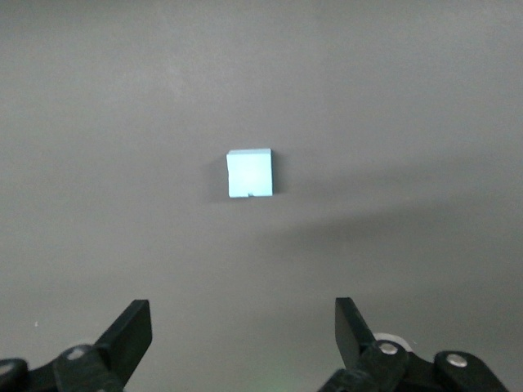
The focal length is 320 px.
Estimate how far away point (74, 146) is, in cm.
48.7
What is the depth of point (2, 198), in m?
0.508
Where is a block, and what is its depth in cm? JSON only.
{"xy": [249, 167], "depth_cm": 43.0}
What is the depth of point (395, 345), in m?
0.106
